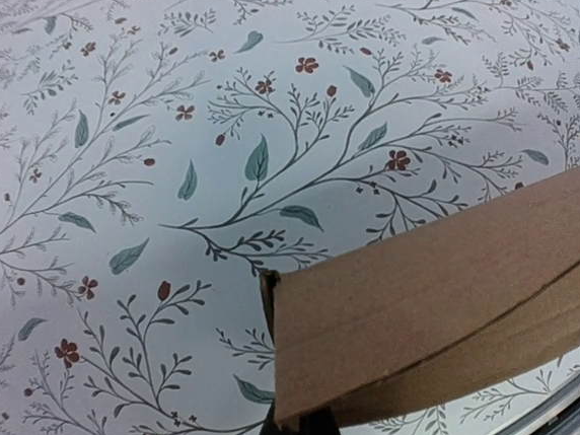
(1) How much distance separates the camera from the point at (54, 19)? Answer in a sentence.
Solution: Relative to the camera, the point at (54, 19) sits at a depth of 26.8 cm.
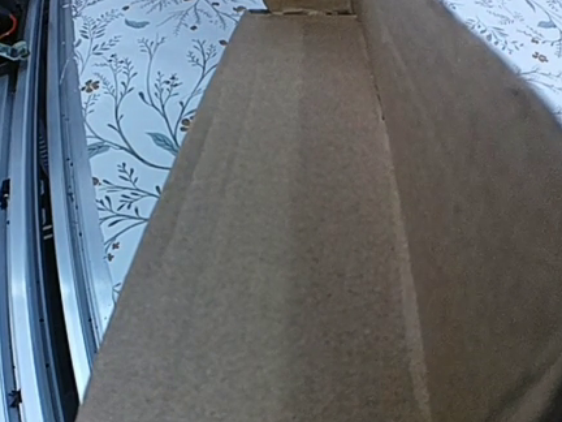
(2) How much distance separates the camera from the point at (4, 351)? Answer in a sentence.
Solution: Relative to the camera, the point at (4, 351) sits at a depth of 16.9 cm.
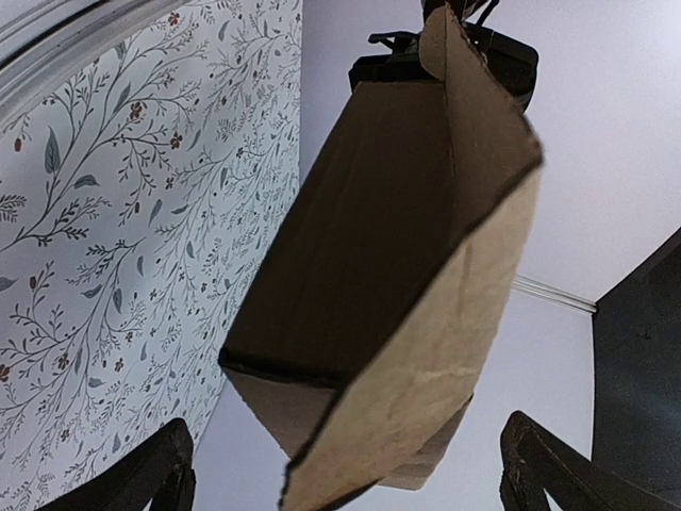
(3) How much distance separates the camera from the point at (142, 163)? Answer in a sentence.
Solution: Relative to the camera, the point at (142, 163) sits at a depth of 30.1 cm.
